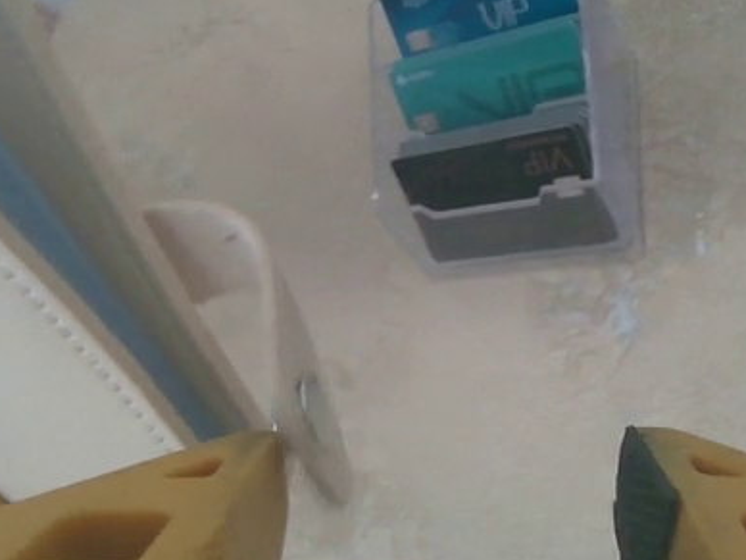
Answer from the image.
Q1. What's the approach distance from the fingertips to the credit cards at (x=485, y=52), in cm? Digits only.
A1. 23.7

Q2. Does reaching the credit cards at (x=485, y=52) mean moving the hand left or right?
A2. right

